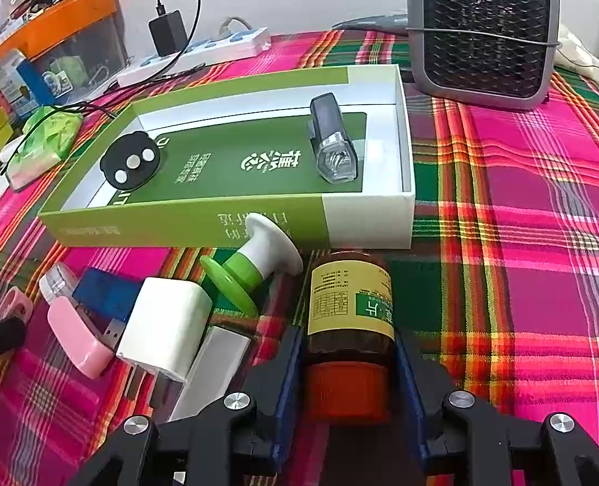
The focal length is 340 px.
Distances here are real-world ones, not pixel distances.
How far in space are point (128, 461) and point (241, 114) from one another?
0.865 ft

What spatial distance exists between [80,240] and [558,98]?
1.388 ft

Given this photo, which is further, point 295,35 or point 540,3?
point 295,35

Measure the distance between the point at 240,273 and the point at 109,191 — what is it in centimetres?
17.7

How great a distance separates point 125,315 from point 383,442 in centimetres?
12.2

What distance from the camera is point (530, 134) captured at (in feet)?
0.650

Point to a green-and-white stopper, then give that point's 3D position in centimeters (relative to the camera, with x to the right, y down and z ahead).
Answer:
(253,267), at (-1.8, 1.0, 13.3)

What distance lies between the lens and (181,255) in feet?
0.586

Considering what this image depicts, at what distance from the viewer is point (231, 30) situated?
18.51 inches

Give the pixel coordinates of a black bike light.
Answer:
(330, 141)

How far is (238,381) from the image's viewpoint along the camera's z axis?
12.3cm

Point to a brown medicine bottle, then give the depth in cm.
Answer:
(350,306), 10.3 cm

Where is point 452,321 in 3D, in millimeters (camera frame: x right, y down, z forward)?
(61, 32, 123)

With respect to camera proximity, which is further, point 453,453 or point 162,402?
point 162,402

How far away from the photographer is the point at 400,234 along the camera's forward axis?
145 mm

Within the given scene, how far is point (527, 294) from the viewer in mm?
122

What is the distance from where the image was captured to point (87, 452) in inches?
4.38

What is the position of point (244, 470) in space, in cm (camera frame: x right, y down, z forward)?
(-1.4, 5.2, 6.5)

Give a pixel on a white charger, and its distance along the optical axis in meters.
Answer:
(165, 328), 0.127 meters

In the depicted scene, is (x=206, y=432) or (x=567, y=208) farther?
(x=567, y=208)

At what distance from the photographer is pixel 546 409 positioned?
0.291 feet

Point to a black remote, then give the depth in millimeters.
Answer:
[130, 160], 218 millimeters

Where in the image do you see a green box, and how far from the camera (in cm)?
[182,223], 16.4 cm
